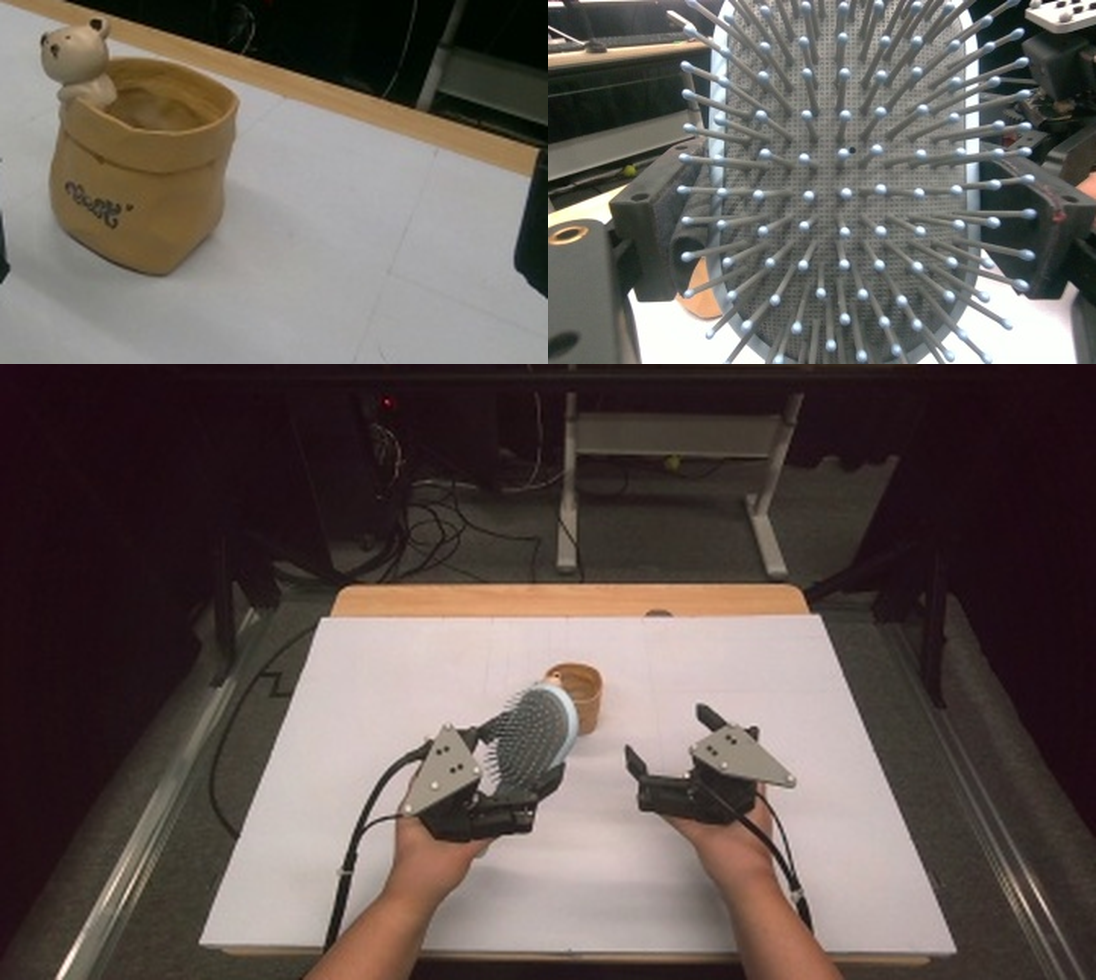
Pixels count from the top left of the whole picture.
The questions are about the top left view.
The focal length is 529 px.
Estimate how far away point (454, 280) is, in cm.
26.5
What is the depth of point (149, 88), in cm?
26.3
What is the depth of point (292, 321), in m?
0.231
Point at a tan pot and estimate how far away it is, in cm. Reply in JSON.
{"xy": [141, 163], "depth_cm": 21.0}
